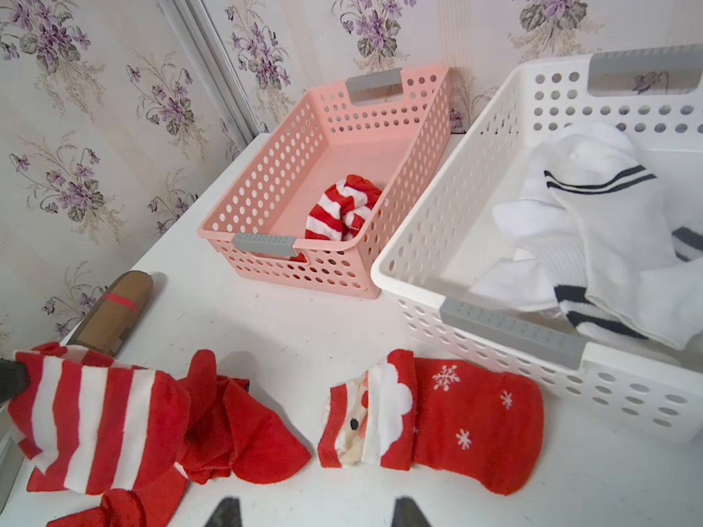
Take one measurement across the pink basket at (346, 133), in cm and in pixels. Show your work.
Physical size ≈ 29.7 cm
Edge pixels: (279, 283), (375, 73)
Apparent size = √((375 − 279)² + (283 − 73)²) = 231 px
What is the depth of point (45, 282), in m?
0.601
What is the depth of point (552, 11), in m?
0.398
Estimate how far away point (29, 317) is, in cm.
59.7
